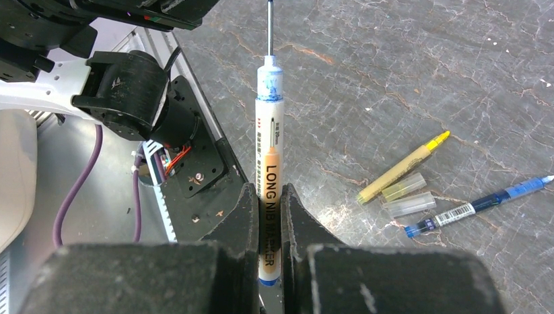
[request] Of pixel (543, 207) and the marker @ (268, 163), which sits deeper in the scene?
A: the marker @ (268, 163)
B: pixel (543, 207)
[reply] B
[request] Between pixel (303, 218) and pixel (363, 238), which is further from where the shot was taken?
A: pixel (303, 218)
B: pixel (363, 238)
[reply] B
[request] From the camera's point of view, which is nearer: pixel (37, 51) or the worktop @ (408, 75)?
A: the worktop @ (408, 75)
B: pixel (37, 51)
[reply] B
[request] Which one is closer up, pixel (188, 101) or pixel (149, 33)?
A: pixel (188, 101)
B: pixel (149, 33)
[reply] A
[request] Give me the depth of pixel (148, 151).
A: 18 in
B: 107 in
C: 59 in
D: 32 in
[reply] A
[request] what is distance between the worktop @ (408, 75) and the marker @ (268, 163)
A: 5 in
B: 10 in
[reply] B
